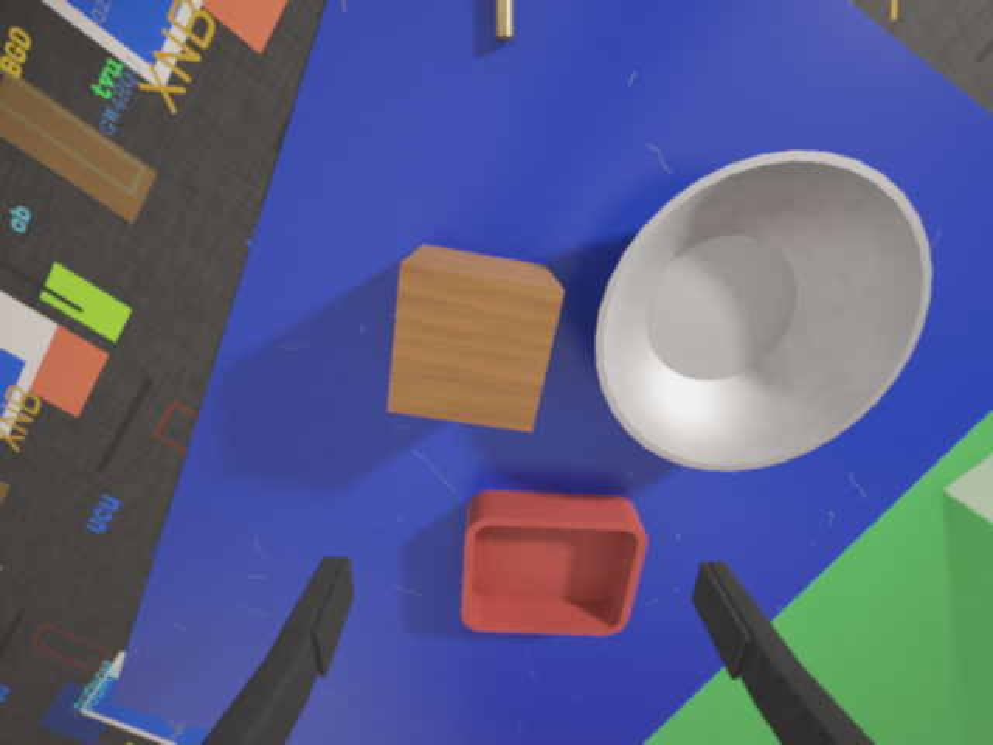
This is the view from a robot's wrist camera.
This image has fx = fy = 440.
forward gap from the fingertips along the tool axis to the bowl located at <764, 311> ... 11 centimetres
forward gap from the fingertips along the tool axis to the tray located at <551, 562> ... 11 centimetres
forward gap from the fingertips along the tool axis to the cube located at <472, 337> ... 6 centimetres
